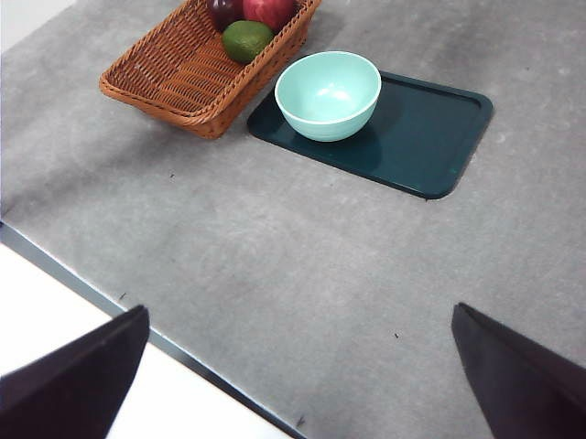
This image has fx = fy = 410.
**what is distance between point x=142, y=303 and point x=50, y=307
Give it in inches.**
4.0

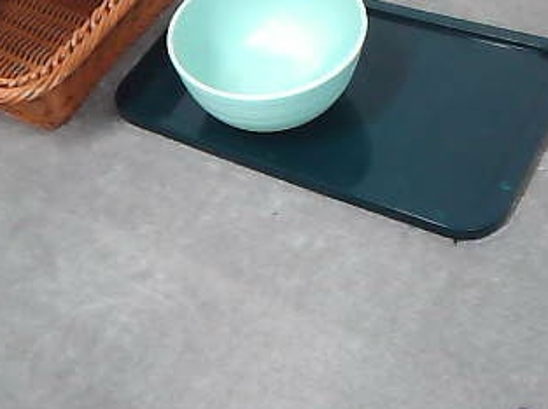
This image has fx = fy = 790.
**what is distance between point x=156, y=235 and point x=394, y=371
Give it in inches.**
6.3

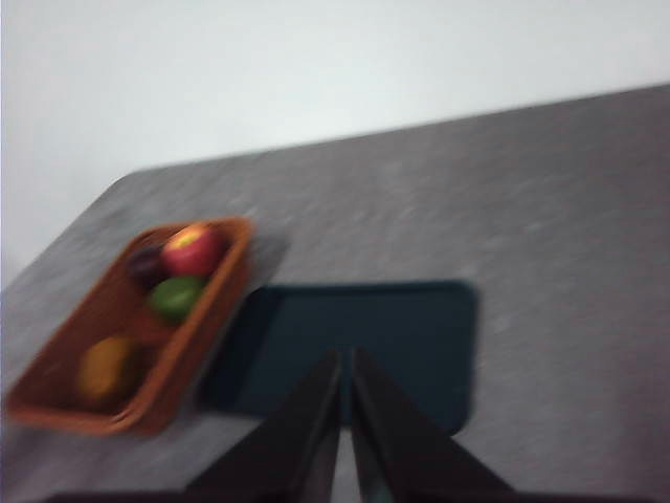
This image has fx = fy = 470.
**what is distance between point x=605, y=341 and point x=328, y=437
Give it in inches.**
14.0

